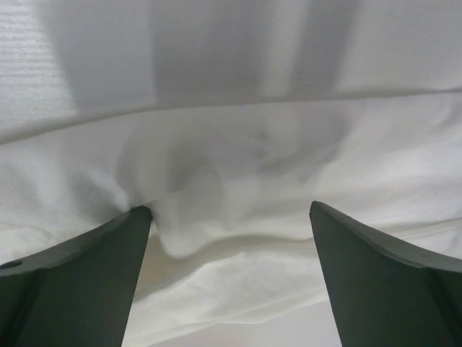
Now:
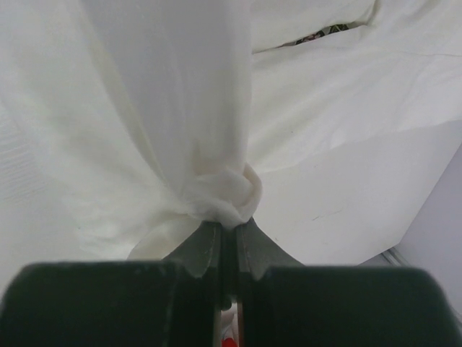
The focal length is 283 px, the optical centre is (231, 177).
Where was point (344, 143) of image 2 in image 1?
hidden
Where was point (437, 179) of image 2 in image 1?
out of view
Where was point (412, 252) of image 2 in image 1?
out of view
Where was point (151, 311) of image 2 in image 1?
on the gripper
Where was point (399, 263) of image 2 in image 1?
on the gripper
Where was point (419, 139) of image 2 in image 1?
out of view
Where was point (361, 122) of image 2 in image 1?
out of view
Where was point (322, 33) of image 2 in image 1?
out of view
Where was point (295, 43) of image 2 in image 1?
out of view
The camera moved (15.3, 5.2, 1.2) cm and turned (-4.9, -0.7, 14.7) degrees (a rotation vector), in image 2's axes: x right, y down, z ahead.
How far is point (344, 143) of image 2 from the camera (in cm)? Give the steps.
Same point in image 1: hidden, so can't triangulate
Estimated depth: about 32.1 cm
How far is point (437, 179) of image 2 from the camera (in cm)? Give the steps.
Same point in image 1: out of view, so can't triangulate
Estimated depth: about 52.6 cm
